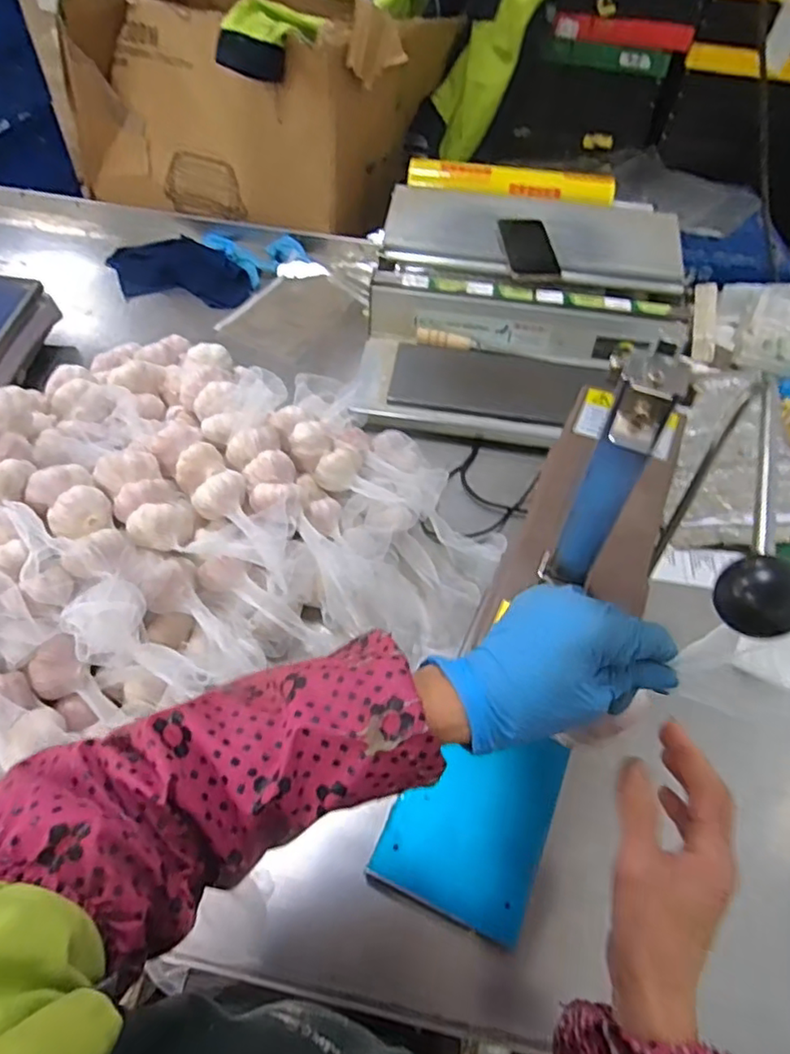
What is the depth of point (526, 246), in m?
0.965
